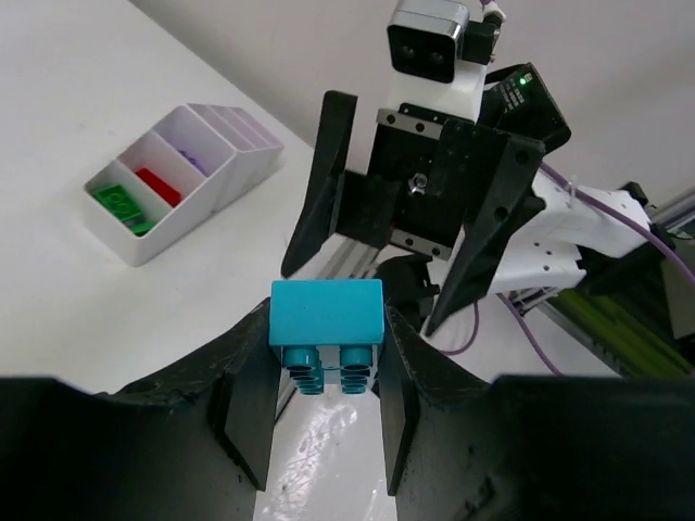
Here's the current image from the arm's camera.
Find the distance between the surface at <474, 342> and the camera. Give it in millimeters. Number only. 758
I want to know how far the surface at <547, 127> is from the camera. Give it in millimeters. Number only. 299
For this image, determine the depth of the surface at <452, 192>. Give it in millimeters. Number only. 270
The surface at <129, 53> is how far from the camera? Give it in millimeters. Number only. 719
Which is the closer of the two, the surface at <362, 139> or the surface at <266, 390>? surface at <266, 390>
